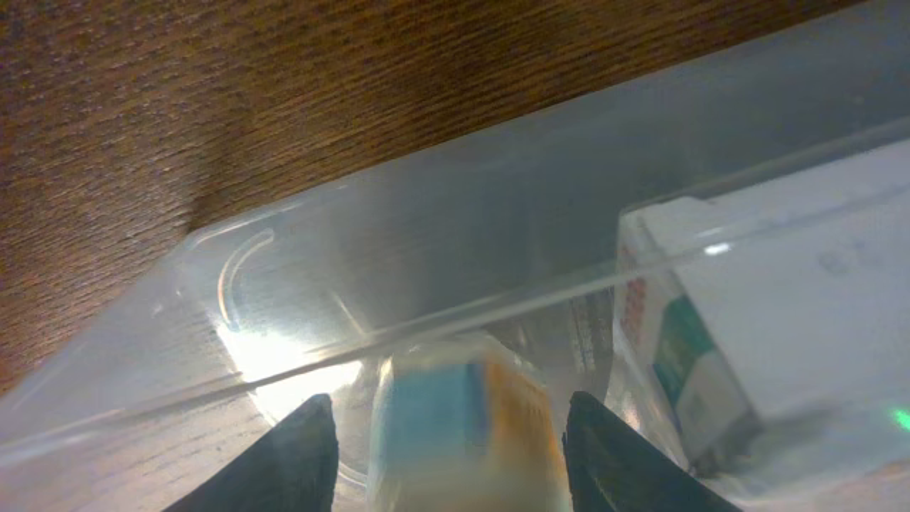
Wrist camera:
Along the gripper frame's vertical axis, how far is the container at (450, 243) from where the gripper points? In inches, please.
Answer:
1.0 up
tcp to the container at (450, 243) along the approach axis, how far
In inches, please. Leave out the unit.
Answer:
1.3
